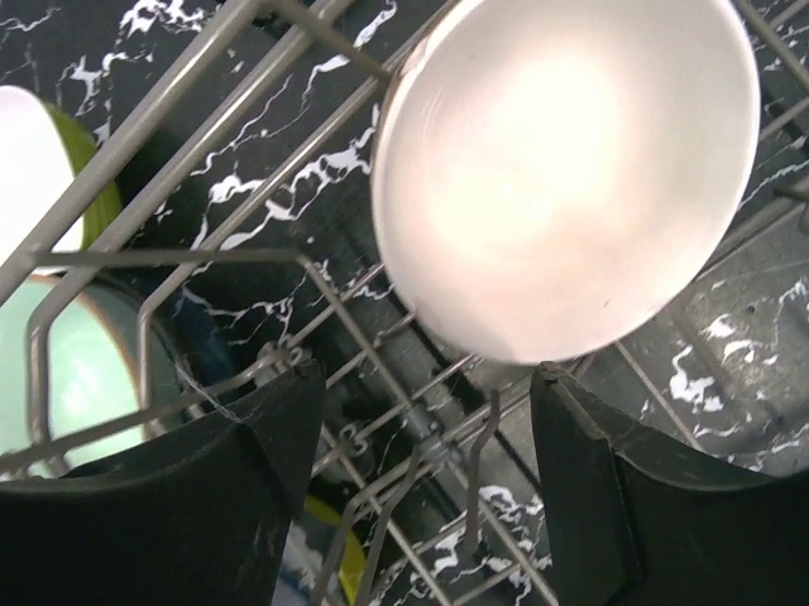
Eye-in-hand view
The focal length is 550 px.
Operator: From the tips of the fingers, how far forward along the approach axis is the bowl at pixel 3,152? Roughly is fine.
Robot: The forward distance from the fingertips along the approach axis to the bowl at pixel 3,152 is 16 centimeters.
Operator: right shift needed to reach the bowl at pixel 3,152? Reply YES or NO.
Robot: NO
